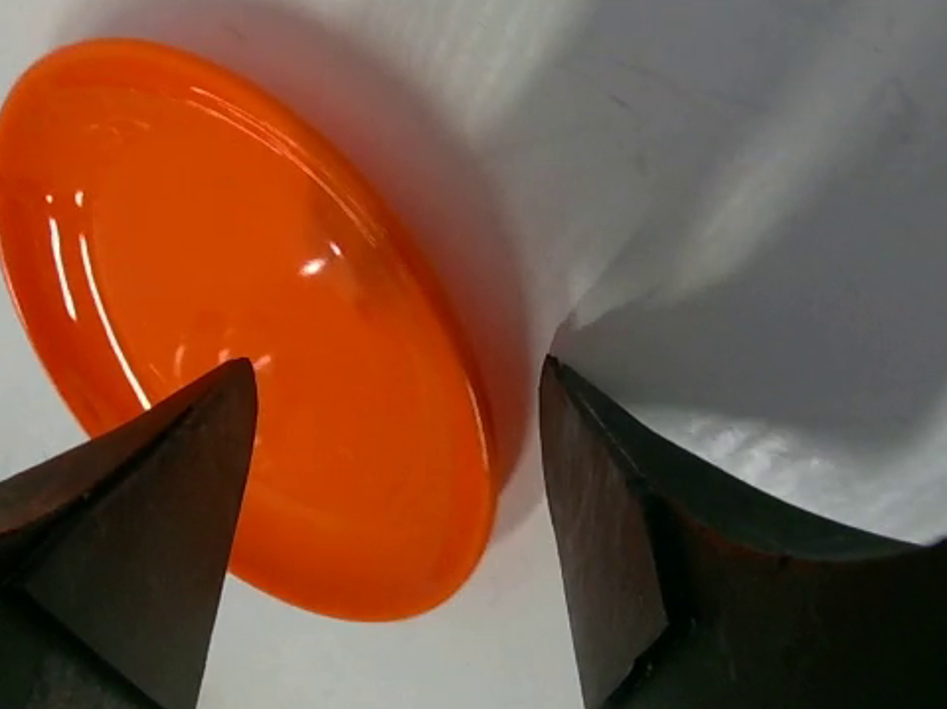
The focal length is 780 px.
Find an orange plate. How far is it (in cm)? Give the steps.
Position in the image: (180, 230)
Edges: (13, 93), (477, 556)
Apparent span = √((477 - 13)² + (556 - 93)²) = 655 px
Physical span ≈ 14.5 cm
Depth = focal length · physical span / apparent span = 780 · 14.5 / 655 = 17.3 cm
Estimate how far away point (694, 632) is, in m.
0.063
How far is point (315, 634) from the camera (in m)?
0.248
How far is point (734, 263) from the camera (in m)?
0.119
